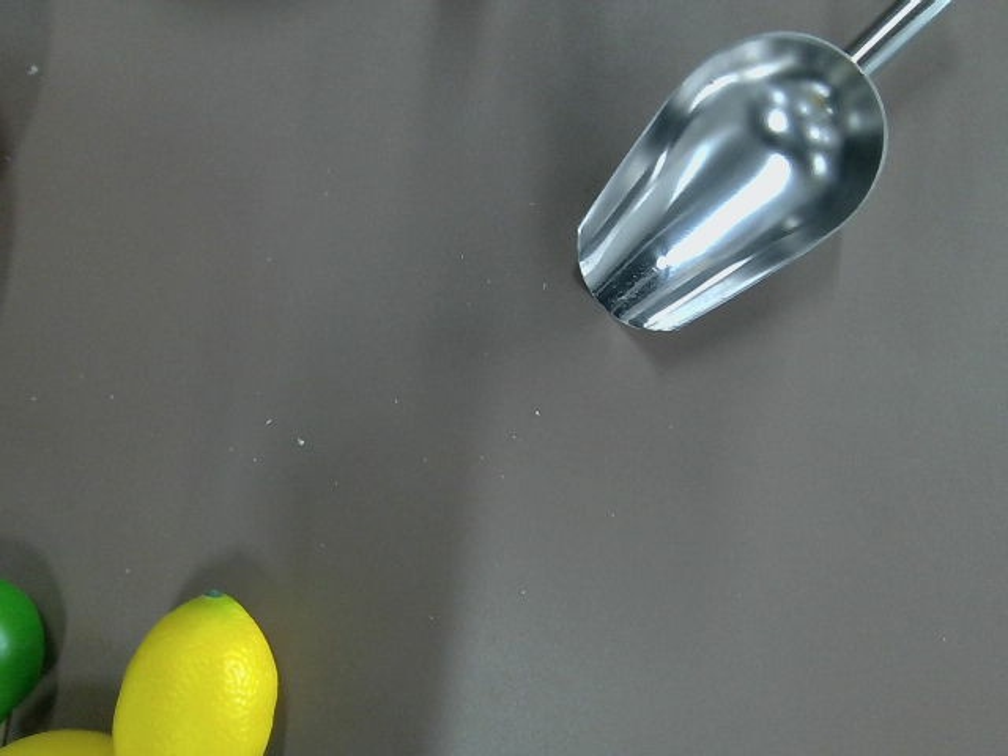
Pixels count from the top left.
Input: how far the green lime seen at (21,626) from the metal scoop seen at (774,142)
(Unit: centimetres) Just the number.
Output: 41.8
